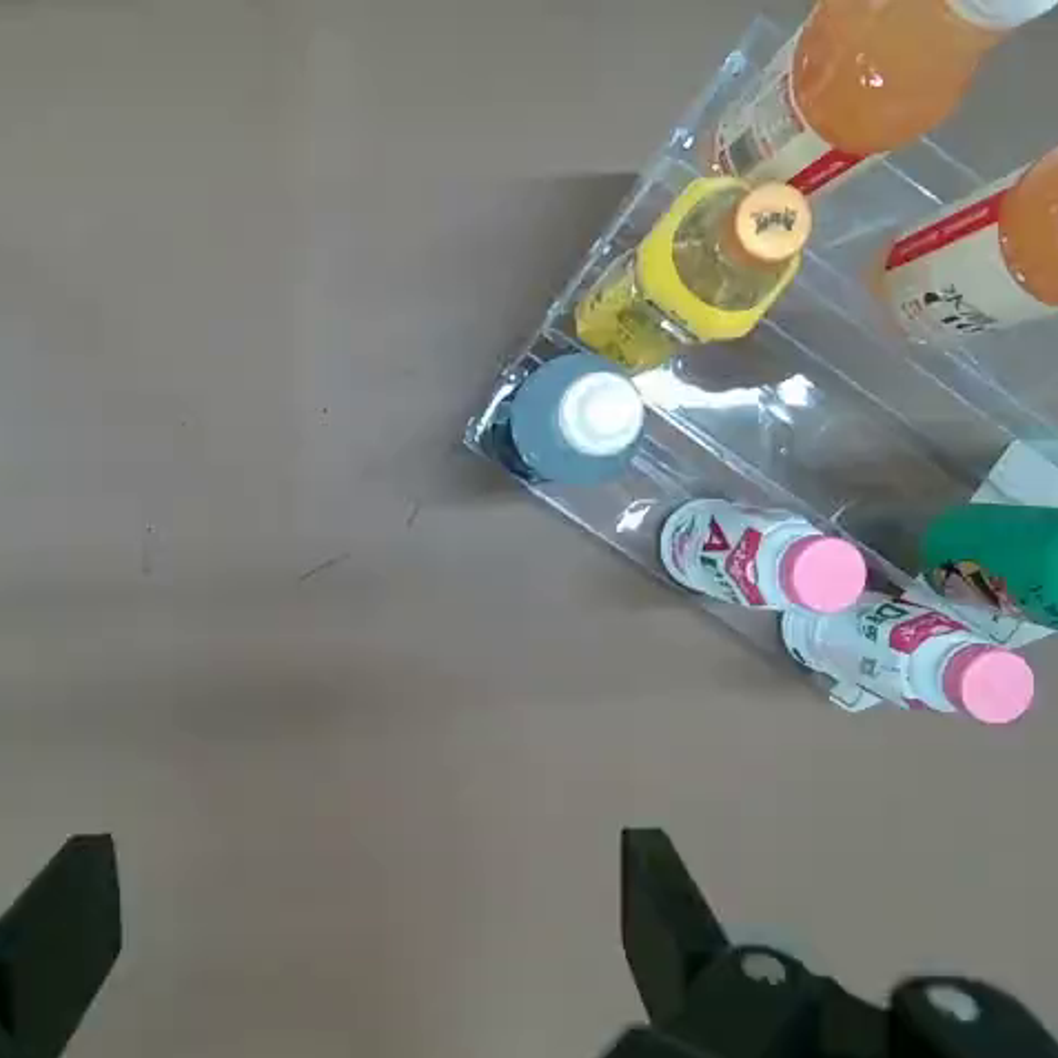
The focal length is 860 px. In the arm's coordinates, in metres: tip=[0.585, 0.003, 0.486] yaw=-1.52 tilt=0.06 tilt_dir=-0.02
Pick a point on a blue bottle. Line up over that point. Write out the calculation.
Blue bottle: at (571, 422)
Spot straight below the gripper: (412, 573)
Offset right in the image ~ 0.078 m
Offset up in the image ~ 0.093 m
Image right, in the arm's axes = (cos(yaw), sin(yaw)) = (cos(-1.52), sin(-1.52)) = (0.051, -0.999)
Image up, in the arm's axes = (-sin(yaw), cos(yaw)) = (0.999, 0.051)
Move = offset right * image right + offset up * image up = 0.078 * (0.051, -0.999) + 0.093 * (0.999, 0.051) = (0.097, -0.073) m
New position = tip + move = (0.585, 0.003) + (0.097, -0.073) = (0.682, -0.070) m
Length of the move = sqrt(0.097**2 + (-0.073)**2) = 0.121 m
Lined up before the move (within 0.02 m)? 0.121 >= 0.02, so no
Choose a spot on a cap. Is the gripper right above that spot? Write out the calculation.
Cap: at (823, 566)
Spot straight below the gripper: (412, 573)
Offset right in the image ~ 0.211 m
Offset up in the image ~ 0.021 m
Image right, in the arm's axes = (cos(yaw), sin(yaw)) = (cos(-1.52), sin(-1.52)) = (0.051, -0.999)
Image up, in the arm's axes = (-sin(yaw), cos(yaw)) = (0.999, 0.051)
Move = offset right * image right + offset up * image up = 0.211 * (0.051, -0.999) + 0.021 * (0.999, 0.051) = (0.032, -0.210) m
New position = tip + move = (0.585, 0.003) + (0.032, -0.210) = (0.617, -0.207) m
Length of the move = sqrt(0.032**2 + (-0.210)**2) = 0.212 m
Lined up (within 0.02 m)? 0.212 >= 0.02, so no
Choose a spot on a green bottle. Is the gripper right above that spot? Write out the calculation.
Green bottle: at (1050, 566)
Spot straight below the gripper: (412, 573)
Offset right in the image ~ 0.324 m
Offset up in the image ~ 0.021 m
Image right, in the arm's axes = (cos(yaw), sin(yaw)) = (cos(-1.52), sin(-1.52)) = (0.051, -0.999)
Image up, in the arm's axes = (-sin(yaw), cos(yaw)) = (0.999, 0.051)
Move = offset right * image right + offset up * image up = 0.324 * (0.051, -0.999) + 0.021 * (0.999, 0.051) = (0.038, -0.323) m
New position = tip + move = (0.585, 0.003) + (0.038, -0.323) = (0.623, -0.320) m
Length of the move = sqrt(0.038**2 + (-0.323)**2) = 0.325 m
Lined up (within 0.02 m)? 0.325 >= 0.02, so no
